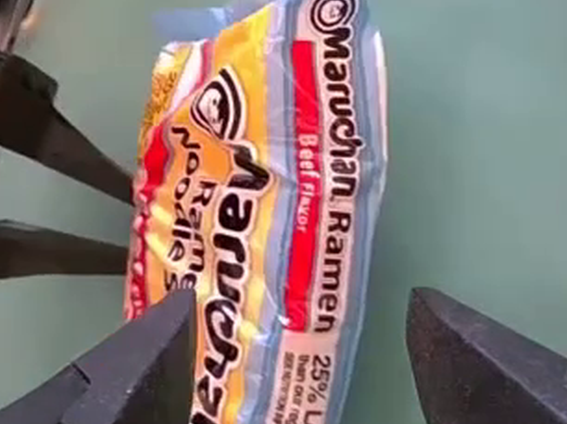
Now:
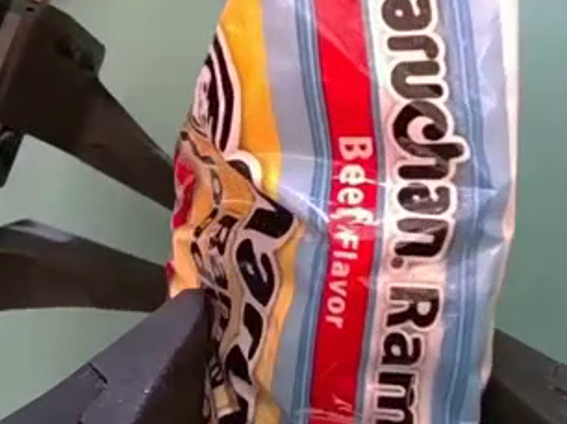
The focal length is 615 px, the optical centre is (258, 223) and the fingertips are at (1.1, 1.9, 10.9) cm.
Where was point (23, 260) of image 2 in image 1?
[8, 242]
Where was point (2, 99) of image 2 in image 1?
out of view
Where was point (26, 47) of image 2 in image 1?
[0, 86]
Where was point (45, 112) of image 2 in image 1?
[15, 131]
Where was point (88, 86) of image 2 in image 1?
[45, 111]
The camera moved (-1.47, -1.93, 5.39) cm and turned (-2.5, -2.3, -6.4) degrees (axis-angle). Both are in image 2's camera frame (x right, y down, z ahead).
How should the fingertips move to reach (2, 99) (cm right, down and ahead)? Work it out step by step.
Same point in image 1: out of view, so can't triangulate
Estimated depth ~ 14.3 cm
Right of the camera = (x - centre x) * depth / focal length = (2 - 258) * 14.3 / 615 = -6.0 cm
Down from the camera = (y - centre y) * depth / focal length = (99 - 223) * 14.3 / 615 = -2.9 cm
Offset = (right, down, depth) - fingertips = (-6.0, -2.9, 14.3) - (1.1, 1.9, 10.9) = (-7.1, -4.8, 3.4) cm
Is that point where the fingertips would close? no
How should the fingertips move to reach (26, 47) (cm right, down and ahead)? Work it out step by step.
Same point in image 1: (0, 86)
Lens distortion: small, but there's too little parallax to triangulate reliably
Estimated depth ~ 14.2 cm
Right of the camera = (x - centre x) * depth / focal length = (26 - 258) * 14.2 / 615 = -5.4 cm
Down from the camera = (y - centre y) * depth / focal length = (47 - 223) * 14.2 / 615 = -4.1 cm
Offset = (right, down, depth) - fingertips = (-5.4, -4.1, 14.2) - (1.1, 1.9, 10.9) = (-6.5, -6.0, 3.3) cm
Is that point where the fingertips would close? no
